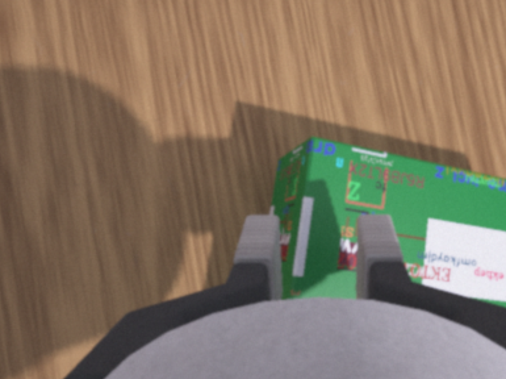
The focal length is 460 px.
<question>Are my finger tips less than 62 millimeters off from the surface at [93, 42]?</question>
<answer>No.</answer>
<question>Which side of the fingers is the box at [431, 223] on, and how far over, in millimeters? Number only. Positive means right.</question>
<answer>37</answer>
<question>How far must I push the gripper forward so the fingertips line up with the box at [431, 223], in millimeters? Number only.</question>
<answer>27</answer>
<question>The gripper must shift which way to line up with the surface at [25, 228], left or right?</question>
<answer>left</answer>
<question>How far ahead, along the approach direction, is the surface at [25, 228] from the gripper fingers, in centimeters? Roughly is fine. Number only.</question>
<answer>3</answer>
